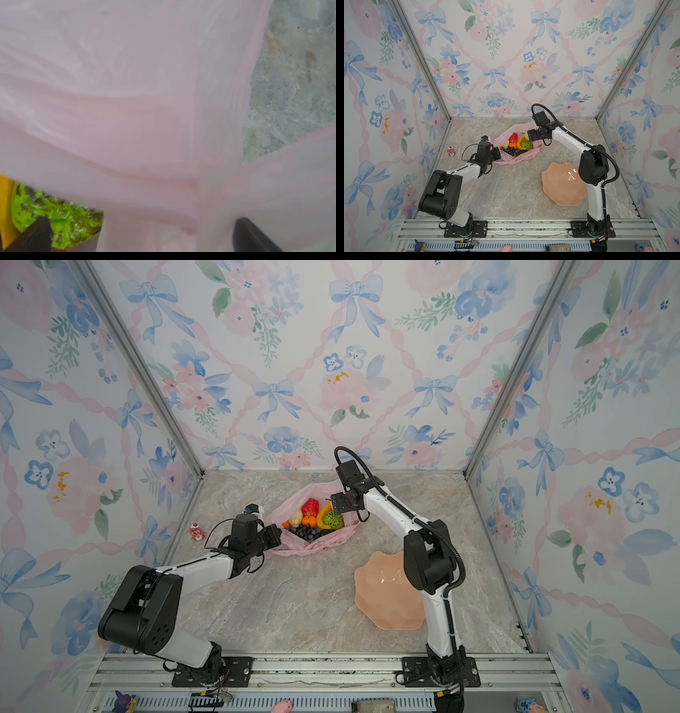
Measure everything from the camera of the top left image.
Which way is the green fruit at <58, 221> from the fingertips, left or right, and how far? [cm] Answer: 5.6 to the left
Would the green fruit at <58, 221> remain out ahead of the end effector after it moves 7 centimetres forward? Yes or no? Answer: no
